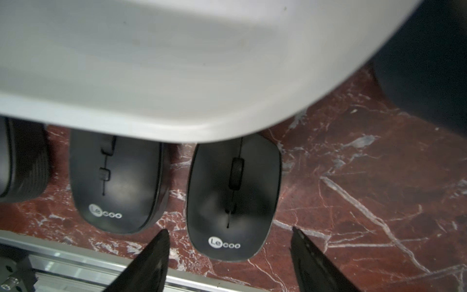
TCP delta to the black mouse seen at <234, 184> (cm; use signs: + is right and up and forward): 0.2, 2.6, 1.3
